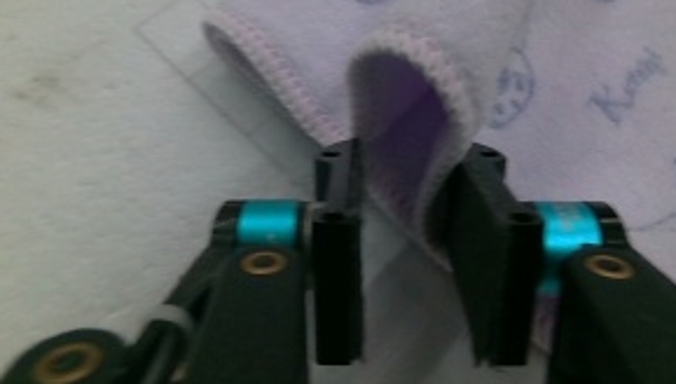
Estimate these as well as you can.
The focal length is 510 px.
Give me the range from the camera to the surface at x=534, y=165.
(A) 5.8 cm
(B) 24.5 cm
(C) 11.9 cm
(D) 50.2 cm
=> (C)
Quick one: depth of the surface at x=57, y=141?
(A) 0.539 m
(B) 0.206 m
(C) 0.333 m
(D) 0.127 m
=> (D)
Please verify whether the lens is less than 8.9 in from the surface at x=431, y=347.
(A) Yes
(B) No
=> (A)
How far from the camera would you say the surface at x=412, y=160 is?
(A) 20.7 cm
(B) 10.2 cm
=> (B)
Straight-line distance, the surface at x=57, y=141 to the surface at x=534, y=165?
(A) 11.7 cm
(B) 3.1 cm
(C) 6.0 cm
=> (A)
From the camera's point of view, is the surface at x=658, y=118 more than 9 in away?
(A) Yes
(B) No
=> (B)
